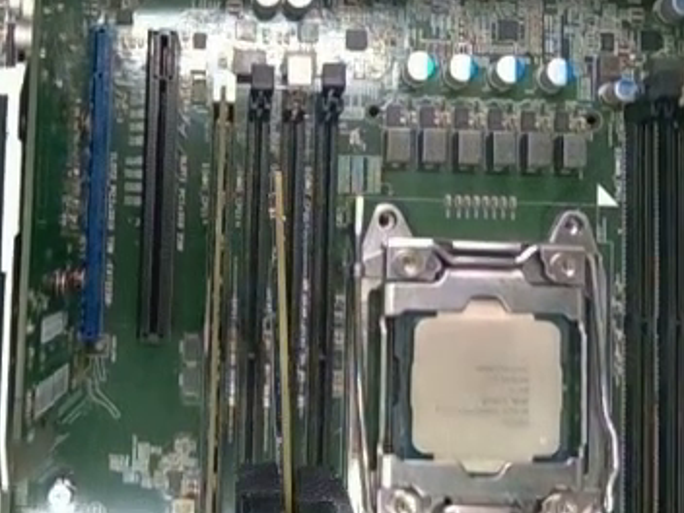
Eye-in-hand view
Which is the more distant of the surface at (335,488) and the surface at (409,16)? The surface at (409,16)
depth of the processor socket near (482,379)
Roughly is fine. About 9in
Does the gap between the lens and the surface at (115,486) exceed 20in? No
What's the camera's distance to the surface at (96,311)? Roughly is fine. About 9in
